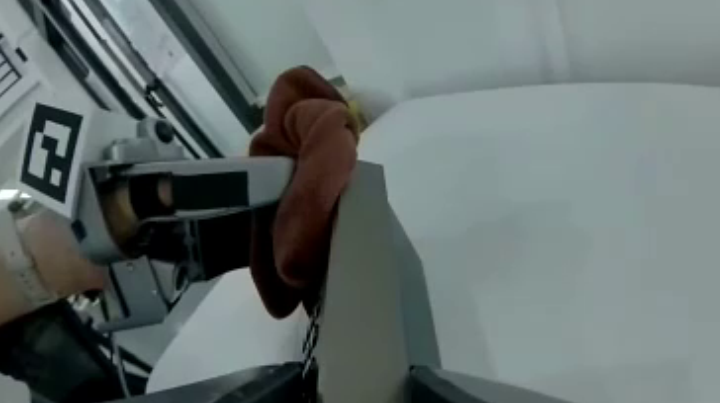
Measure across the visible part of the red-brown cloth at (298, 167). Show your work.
Real size ≈ 15.2 cm
Edge pixels: (263, 301), (323, 78)
Size in the image = √((323 - 263)² + (301 - 78)²) = 231 px
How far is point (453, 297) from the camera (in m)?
0.214
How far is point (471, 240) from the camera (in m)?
0.241
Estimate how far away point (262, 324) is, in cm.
29.5
